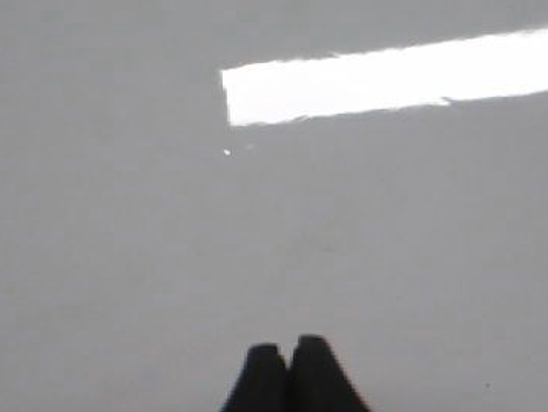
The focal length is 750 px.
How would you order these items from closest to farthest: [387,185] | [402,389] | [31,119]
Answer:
[402,389] → [387,185] → [31,119]

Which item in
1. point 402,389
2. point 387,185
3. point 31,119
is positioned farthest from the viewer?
point 31,119

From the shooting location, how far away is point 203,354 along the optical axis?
0.28 metres

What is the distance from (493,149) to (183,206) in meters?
0.12

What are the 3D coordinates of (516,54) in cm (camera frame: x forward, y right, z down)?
(29.9, 9.7, -6.1)

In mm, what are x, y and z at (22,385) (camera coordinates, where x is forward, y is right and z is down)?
(291, -96, 68)

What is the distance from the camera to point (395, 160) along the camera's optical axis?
294 millimetres

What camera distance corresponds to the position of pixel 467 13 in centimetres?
30.9

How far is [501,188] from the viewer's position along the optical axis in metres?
0.28

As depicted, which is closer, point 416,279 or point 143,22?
point 416,279

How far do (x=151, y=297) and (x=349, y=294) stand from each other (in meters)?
0.08

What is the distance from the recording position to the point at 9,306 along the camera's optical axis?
302mm

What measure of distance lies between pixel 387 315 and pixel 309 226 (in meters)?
0.04

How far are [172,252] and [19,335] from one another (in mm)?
67

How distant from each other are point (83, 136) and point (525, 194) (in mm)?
181

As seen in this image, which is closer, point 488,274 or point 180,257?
point 488,274

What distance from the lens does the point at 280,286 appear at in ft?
0.94

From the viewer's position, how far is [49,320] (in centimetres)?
29.8

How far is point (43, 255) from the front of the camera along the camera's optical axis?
306mm

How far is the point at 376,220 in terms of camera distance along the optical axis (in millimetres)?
287

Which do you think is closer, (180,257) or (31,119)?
(180,257)

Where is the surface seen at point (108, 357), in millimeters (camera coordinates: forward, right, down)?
(289, -63, 57)

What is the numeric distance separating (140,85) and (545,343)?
0.630 ft
